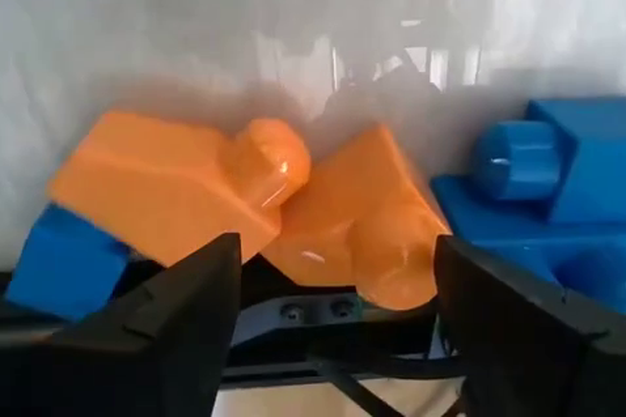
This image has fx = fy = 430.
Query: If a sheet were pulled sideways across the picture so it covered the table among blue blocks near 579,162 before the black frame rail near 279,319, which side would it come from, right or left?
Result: Right
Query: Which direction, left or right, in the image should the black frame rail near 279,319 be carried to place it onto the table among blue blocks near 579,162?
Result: Right
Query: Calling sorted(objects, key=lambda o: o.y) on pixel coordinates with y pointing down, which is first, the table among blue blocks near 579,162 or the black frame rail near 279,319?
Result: The table among blue blocks
